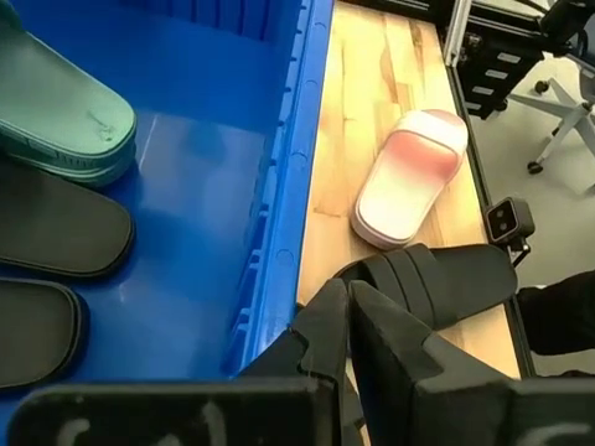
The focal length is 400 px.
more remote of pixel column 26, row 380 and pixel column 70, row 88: Pixel column 70, row 88
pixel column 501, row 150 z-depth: 1.906m
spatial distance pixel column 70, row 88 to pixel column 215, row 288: 0.229m
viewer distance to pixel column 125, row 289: 0.371m
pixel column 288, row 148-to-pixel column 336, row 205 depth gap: 0.229m
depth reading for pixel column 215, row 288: 0.392m
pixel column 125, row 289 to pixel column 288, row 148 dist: 0.225m
